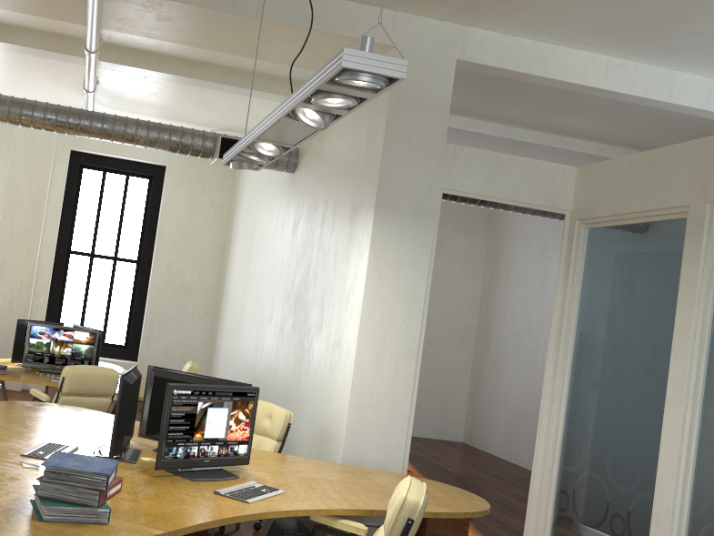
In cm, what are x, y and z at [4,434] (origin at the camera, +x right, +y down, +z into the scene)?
(-230, 110, 499)

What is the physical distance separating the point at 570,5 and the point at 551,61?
0.88 meters

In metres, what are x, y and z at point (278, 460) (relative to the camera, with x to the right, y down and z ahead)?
(-0.56, 1.38, 5.77)

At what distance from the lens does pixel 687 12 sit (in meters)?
6.54

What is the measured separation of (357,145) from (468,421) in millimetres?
8275

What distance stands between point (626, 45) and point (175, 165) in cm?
779

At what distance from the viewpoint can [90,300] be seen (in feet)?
65.2

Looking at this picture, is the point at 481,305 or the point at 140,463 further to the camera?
the point at 481,305

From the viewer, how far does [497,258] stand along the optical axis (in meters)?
14.5

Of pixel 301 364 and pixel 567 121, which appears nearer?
pixel 301 364

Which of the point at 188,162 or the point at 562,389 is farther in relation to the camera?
the point at 188,162

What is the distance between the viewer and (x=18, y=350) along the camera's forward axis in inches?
346

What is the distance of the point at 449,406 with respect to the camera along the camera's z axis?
576 inches

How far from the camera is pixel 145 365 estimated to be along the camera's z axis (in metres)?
12.9

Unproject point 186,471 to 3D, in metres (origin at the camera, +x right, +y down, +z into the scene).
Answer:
(-1.02, 1.23, 4.75)

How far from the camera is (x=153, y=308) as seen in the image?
12919 millimetres

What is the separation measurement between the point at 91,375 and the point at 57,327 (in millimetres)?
1517

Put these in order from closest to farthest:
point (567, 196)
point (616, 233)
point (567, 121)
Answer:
point (616, 233) < point (567, 196) < point (567, 121)

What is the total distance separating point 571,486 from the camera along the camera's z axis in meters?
6.98

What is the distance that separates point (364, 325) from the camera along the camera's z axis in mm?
6784

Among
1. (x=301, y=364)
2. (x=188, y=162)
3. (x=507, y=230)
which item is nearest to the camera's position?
(x=301, y=364)

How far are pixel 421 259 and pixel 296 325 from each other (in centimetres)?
208

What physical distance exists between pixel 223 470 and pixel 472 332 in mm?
10229
